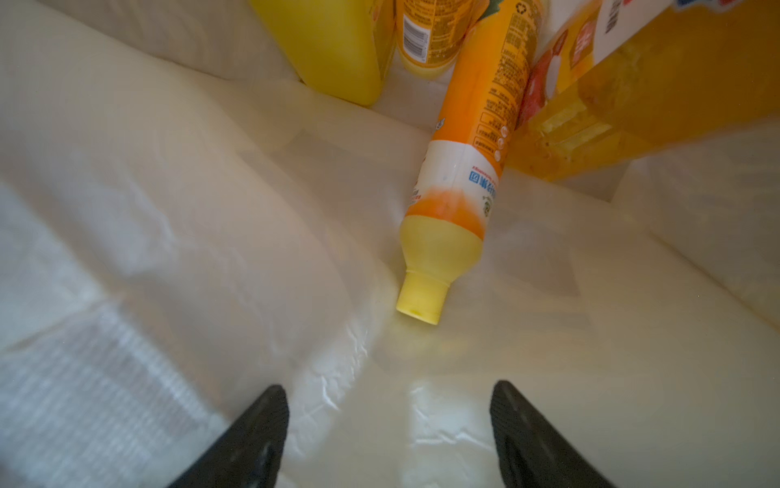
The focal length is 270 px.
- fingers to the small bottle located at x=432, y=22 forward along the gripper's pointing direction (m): 0.148
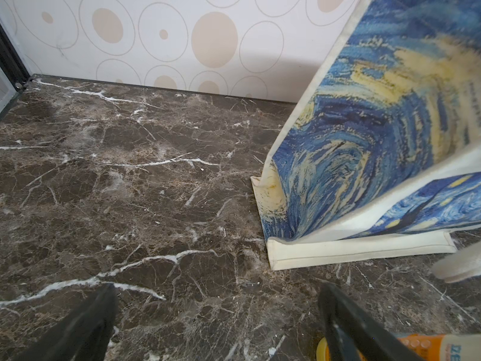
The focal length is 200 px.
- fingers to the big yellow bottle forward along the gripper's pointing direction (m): 0.010
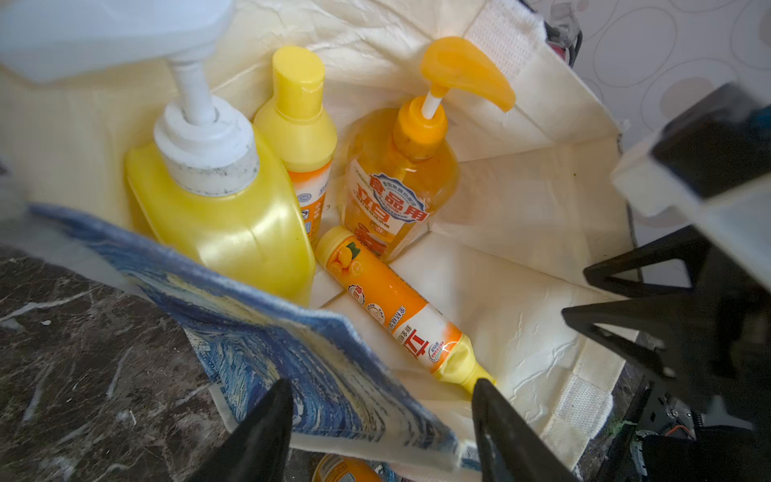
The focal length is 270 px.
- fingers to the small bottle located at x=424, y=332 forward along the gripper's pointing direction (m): 0.145
